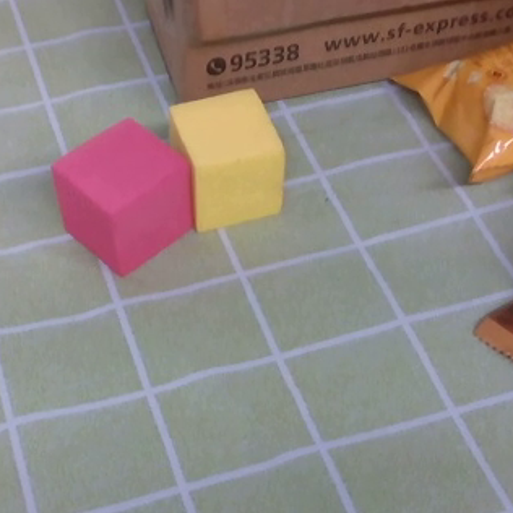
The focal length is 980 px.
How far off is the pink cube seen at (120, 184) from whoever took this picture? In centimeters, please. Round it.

About 36 cm

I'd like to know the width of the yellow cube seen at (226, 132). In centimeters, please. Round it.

About 3 cm

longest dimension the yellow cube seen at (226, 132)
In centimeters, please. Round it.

About 5 cm

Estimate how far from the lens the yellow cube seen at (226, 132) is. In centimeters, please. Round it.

About 38 cm

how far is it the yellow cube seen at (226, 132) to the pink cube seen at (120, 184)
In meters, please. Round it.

About 0.05 m

